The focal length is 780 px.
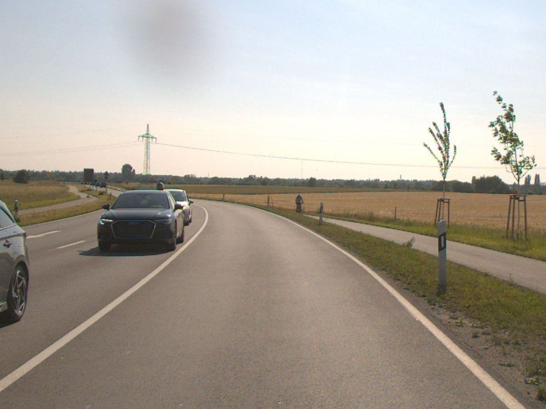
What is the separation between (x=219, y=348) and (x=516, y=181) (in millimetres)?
26042

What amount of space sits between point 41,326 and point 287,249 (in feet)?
37.1

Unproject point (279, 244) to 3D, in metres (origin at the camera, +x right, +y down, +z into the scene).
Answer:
(0.18, 1.04, 21.52)

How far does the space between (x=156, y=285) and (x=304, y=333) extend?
4509mm

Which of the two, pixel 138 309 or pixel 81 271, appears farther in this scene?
pixel 81 271

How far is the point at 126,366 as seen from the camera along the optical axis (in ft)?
22.3

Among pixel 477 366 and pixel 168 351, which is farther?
pixel 168 351

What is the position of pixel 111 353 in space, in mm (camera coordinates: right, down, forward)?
(-1493, 1316, 7299)

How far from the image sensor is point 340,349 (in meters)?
7.35

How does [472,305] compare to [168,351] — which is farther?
[472,305]

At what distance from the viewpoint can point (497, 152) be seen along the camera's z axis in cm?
3216

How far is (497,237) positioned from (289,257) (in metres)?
14.7

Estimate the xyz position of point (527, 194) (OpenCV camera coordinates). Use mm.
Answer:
(10376, -371, 31279)

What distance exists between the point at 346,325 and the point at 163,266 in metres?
7.20

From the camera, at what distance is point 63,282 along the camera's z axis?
12604mm

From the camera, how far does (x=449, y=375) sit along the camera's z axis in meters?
6.37

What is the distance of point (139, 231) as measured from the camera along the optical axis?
18.9 meters

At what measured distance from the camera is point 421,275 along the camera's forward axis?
13.2 meters

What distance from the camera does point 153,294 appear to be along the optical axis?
36.6ft

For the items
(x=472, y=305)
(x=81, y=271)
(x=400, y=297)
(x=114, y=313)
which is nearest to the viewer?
(x=114, y=313)

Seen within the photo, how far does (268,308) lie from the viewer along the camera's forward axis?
32.6ft

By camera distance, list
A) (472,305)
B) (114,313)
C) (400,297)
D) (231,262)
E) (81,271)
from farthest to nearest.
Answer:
1. (231,262)
2. (81,271)
3. (400,297)
4. (472,305)
5. (114,313)

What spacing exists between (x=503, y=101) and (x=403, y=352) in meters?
26.3
